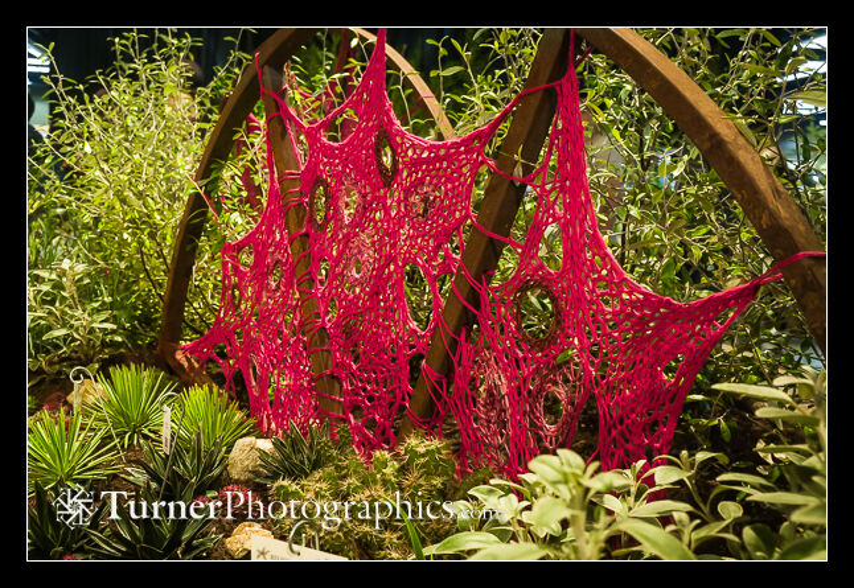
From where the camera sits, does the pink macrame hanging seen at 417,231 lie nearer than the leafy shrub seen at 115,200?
yes
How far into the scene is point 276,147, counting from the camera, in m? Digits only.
3.68
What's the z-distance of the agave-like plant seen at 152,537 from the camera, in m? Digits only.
2.77
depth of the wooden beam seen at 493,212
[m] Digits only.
3.01
